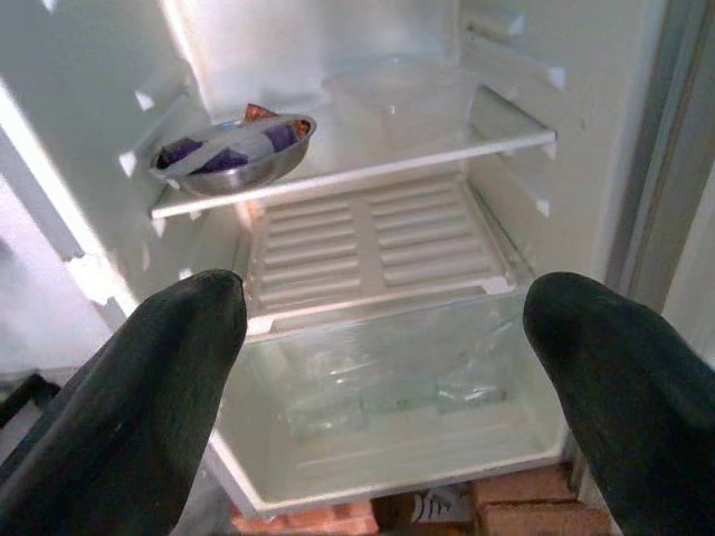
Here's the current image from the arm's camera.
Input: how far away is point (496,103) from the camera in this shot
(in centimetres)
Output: I'd say 48.5 cm.
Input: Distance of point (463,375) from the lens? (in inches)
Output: 23.7 in, roughly.
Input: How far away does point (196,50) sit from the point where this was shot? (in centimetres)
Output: Its depth is about 55.1 cm.
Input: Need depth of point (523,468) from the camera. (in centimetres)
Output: 59.2 cm.
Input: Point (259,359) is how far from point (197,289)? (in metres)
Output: Estimated: 0.527 m.
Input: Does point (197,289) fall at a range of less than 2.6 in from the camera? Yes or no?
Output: No.
